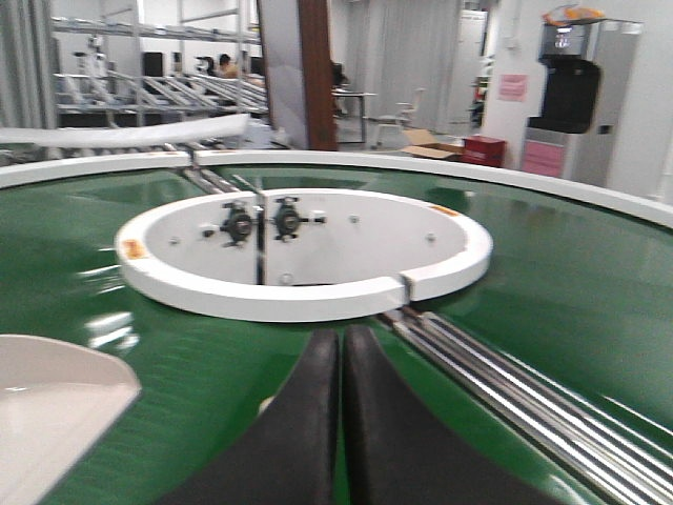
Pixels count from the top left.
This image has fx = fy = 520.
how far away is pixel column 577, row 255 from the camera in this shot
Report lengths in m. 0.984
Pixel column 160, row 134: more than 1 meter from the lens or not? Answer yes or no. yes
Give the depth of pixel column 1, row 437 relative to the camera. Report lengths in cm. 45.4
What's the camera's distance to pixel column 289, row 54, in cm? 215.5
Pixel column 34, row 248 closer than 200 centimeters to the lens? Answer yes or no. yes
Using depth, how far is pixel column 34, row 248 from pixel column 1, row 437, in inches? 19.9
